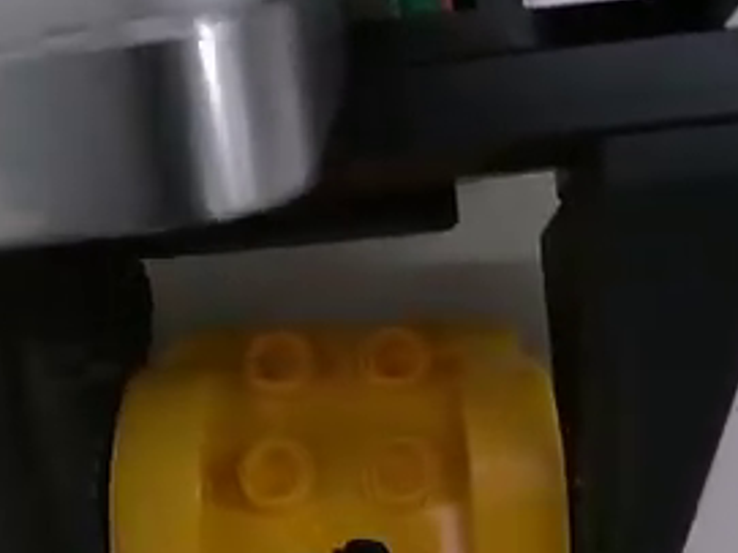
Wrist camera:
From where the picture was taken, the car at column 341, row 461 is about 0.133m away.
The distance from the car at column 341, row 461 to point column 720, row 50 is 0.066m.
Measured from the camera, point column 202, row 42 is 0.047m away.
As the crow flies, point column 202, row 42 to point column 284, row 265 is 0.135m.
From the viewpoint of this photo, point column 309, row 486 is 0.132m away.
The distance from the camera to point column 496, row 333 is 0.144m.
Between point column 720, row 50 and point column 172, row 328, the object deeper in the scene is point column 172, row 328.
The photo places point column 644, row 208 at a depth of 0.100m.
